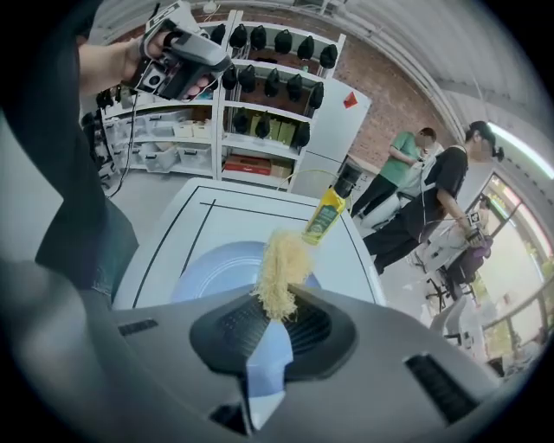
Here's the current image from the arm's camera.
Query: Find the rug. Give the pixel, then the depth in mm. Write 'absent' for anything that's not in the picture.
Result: absent
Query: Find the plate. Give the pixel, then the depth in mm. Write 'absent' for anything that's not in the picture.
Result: (x=203, y=272), 202 millimeters
